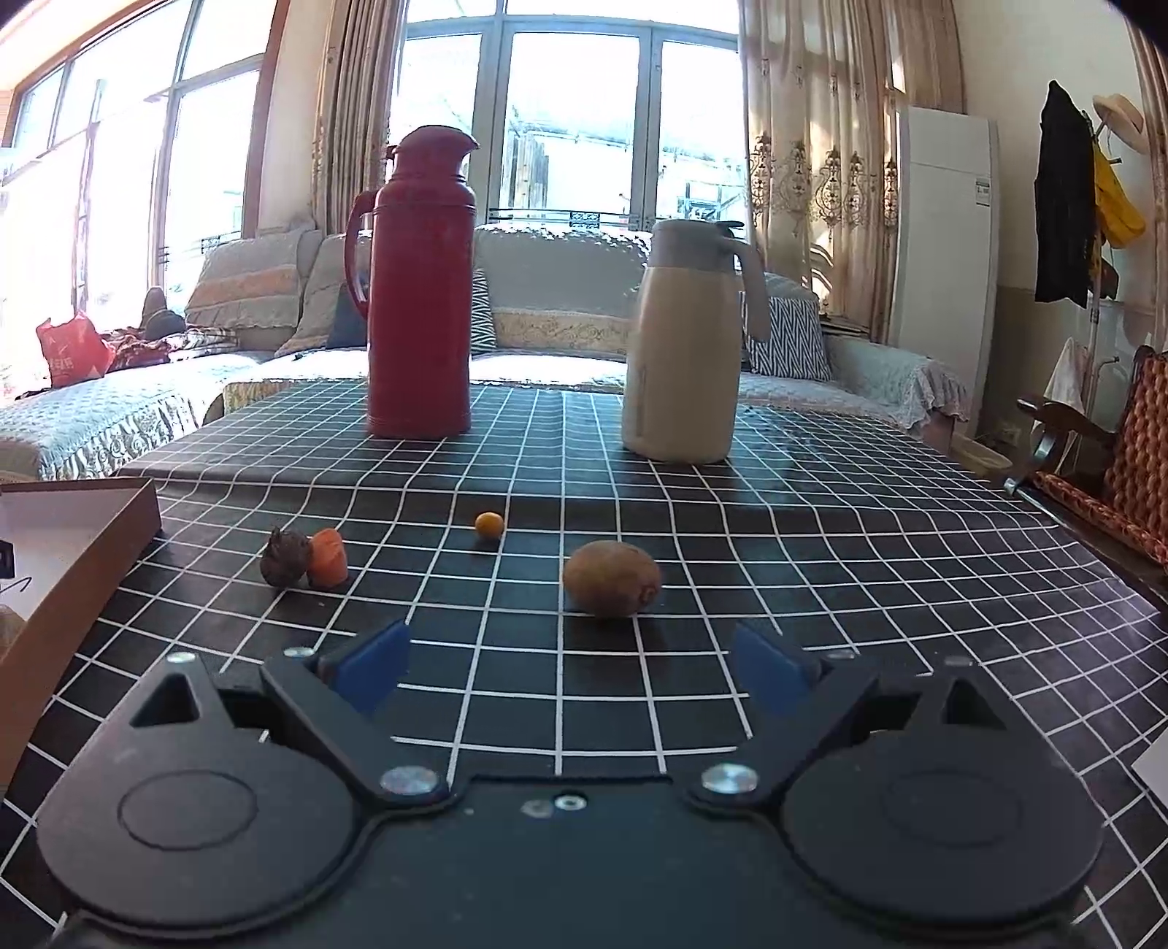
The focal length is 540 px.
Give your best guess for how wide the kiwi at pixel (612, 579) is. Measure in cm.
Just about 6.0 centimeters.
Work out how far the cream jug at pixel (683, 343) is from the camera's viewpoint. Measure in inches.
Maybe 20.9 inches.
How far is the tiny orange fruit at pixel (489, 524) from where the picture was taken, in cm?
Roughly 41.2 centimeters.
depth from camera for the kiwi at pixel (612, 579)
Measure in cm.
Close to 31.0 centimeters.
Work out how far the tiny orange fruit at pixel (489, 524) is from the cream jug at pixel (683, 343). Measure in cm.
Roughly 27.6 centimeters.
